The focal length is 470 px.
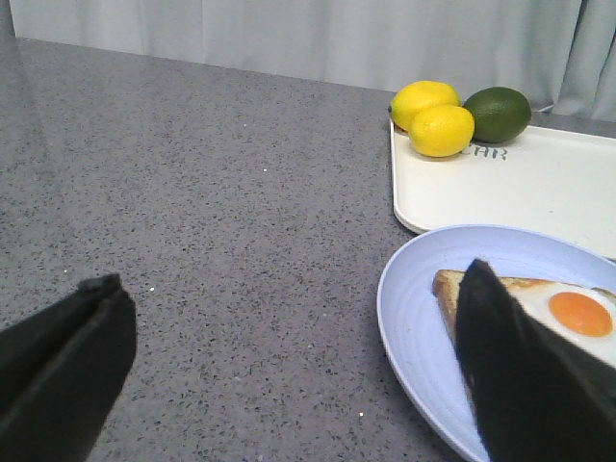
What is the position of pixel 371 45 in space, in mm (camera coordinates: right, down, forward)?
(90, -238, 687)

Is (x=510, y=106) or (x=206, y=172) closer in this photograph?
(x=206, y=172)

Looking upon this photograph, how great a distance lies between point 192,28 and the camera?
0.69 m

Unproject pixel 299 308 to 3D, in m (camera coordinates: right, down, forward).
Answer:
(-0.006, 0.071, 0.339)

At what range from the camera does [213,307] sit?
33.1cm

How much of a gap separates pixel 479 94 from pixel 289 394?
43.8 cm

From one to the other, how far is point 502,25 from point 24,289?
0.65 m

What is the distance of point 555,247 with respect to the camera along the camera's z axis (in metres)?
0.39

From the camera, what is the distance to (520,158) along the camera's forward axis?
1.860ft

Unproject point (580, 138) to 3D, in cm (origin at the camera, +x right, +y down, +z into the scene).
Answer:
(35.3, -9.3, 61.8)

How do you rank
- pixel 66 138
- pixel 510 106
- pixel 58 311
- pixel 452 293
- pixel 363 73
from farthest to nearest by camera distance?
pixel 363 73, pixel 510 106, pixel 66 138, pixel 452 293, pixel 58 311

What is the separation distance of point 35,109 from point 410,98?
17.08 inches

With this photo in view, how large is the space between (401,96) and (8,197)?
1.387 ft

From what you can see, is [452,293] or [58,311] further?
[452,293]

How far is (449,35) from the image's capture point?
2.205 feet

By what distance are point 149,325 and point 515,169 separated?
42.9 cm

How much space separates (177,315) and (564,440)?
284 millimetres

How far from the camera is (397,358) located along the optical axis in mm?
293

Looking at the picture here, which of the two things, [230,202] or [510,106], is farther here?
[510,106]

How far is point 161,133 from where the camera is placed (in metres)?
0.53

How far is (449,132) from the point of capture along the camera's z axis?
51.7cm

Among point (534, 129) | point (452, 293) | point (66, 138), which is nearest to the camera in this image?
point (452, 293)

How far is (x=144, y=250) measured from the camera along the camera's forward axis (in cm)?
37.1
